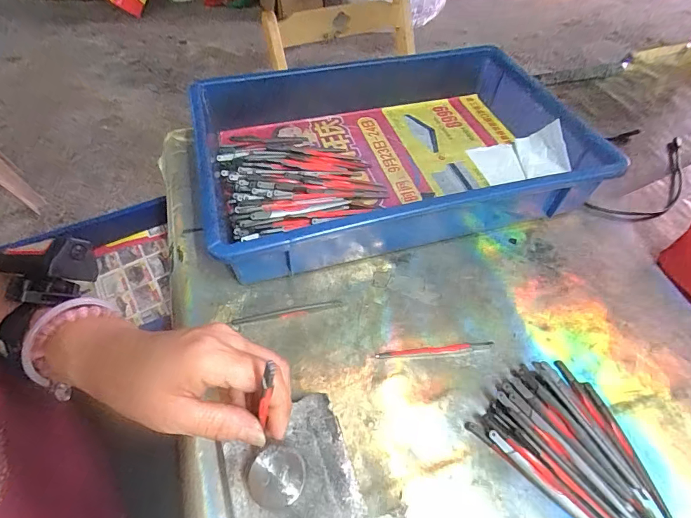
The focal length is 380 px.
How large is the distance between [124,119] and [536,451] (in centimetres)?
179.2

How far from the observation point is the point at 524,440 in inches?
11.37

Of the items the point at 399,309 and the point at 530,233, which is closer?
the point at 399,309

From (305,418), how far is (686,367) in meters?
0.34

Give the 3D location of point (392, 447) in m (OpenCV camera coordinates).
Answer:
(0.036, 0.147, 0.299)

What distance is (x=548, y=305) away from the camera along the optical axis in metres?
0.38

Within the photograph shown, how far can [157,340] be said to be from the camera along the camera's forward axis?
23.5 centimetres

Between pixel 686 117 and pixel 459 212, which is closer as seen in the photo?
pixel 459 212

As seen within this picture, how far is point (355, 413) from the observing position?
31.4 centimetres

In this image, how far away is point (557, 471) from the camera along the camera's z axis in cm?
27.8

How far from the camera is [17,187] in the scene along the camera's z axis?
1.16 m

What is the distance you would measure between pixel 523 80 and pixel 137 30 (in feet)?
7.86

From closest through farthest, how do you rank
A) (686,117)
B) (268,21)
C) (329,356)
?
1. (329,356)
2. (686,117)
3. (268,21)

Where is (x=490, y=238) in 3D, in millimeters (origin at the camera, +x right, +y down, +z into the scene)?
(162, -23, 430)

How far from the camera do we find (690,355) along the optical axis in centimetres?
34.8

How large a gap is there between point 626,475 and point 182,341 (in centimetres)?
32.4

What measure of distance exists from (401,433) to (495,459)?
0.237 ft

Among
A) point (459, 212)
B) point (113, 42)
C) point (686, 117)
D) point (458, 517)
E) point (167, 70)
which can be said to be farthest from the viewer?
point (113, 42)

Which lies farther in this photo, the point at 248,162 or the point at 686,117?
the point at 686,117

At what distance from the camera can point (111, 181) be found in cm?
134.1

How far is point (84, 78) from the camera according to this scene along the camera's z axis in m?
1.80

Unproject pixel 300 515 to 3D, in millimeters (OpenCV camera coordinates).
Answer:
(-28, 160, 239)

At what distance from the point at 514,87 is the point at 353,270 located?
0.39m
